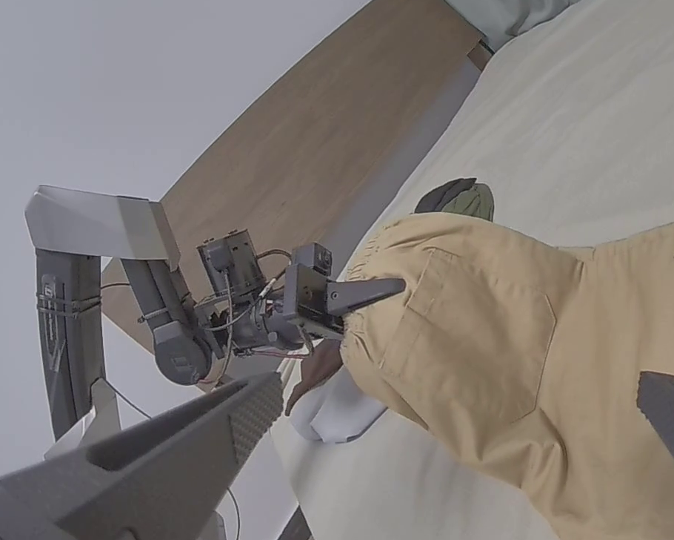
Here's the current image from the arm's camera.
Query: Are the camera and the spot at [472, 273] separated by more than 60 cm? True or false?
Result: false
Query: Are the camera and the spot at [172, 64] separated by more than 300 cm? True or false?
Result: false
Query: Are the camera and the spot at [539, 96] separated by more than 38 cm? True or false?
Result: true
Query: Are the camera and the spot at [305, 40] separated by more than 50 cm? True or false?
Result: true
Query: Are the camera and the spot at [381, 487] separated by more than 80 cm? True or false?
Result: false
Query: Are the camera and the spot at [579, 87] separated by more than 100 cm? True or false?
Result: false
